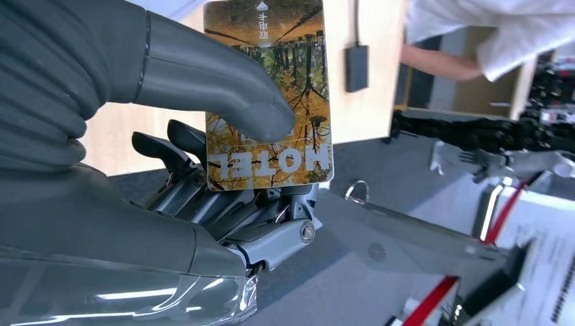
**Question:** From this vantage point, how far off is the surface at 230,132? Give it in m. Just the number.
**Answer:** 0.126

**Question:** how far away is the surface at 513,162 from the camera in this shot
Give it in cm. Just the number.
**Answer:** 144.1

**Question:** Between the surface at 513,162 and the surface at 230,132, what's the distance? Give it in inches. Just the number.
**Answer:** 68.9

